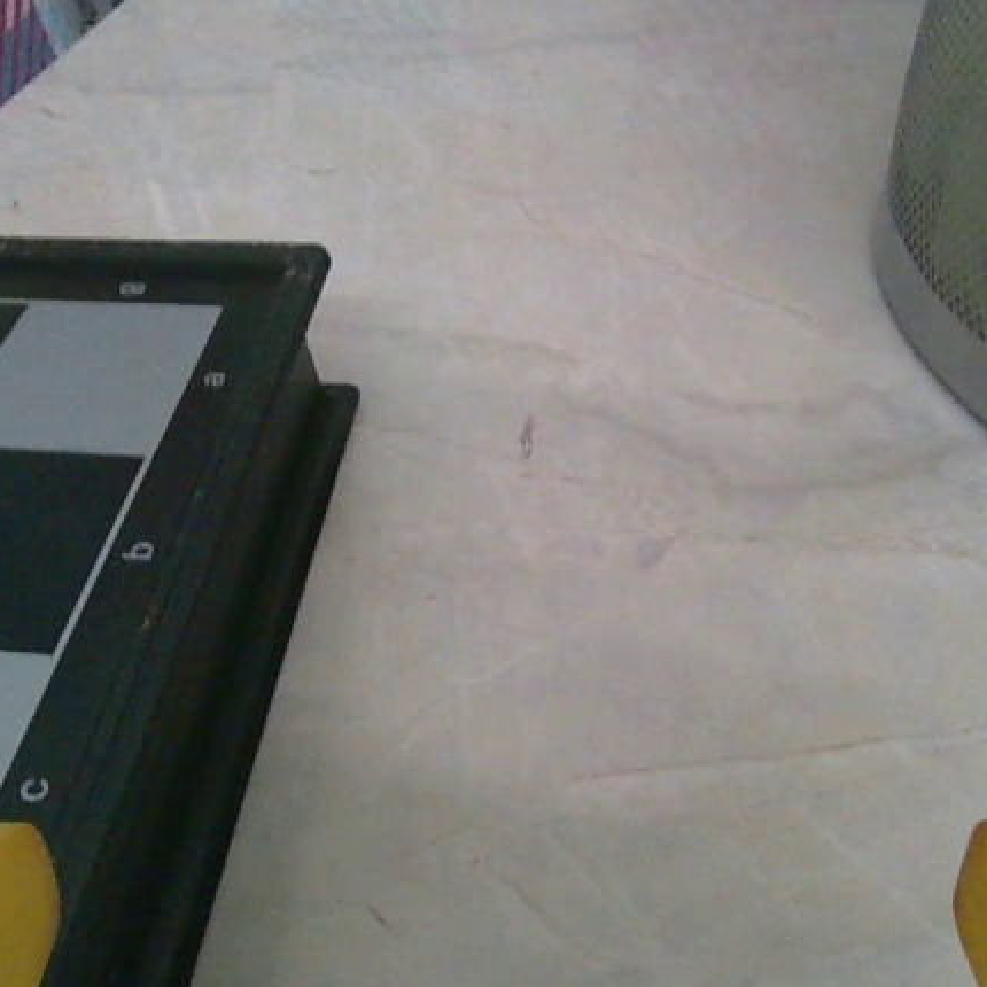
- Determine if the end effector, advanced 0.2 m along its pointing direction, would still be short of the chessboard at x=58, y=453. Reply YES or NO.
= NO
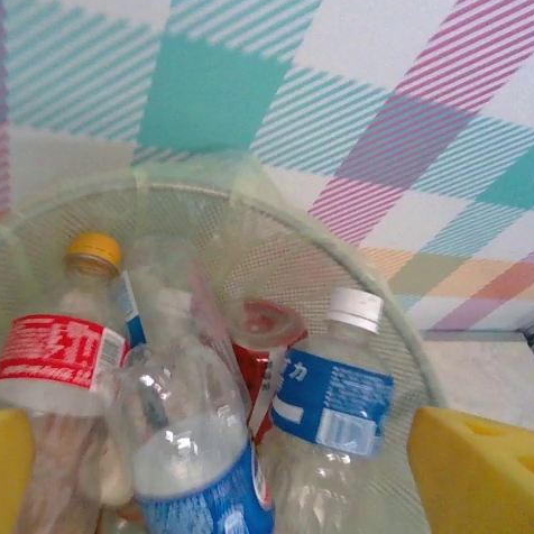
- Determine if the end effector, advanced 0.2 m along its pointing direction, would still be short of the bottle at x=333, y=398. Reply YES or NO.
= NO
